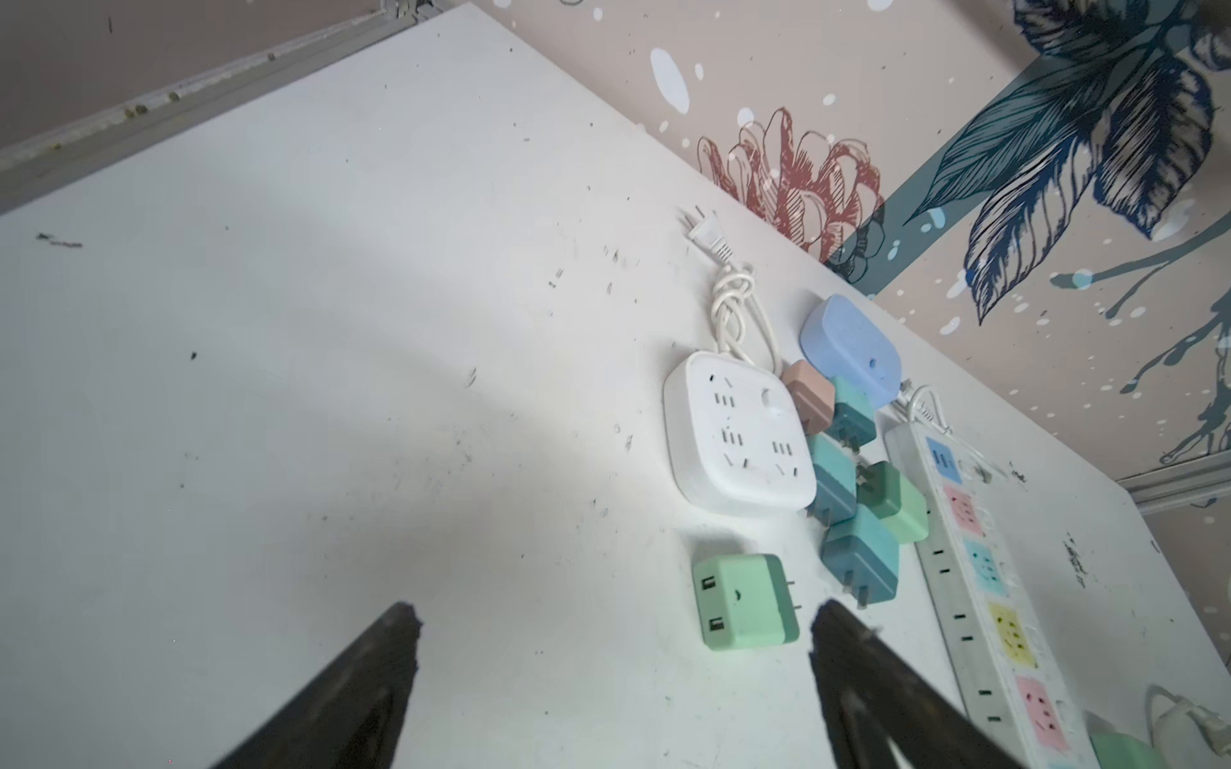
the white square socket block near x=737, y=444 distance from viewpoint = 26.3 centimeters
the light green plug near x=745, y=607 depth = 21.6 centimeters
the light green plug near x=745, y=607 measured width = 4.9 centimeters
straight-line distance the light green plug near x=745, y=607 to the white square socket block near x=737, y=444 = 8.4 centimeters
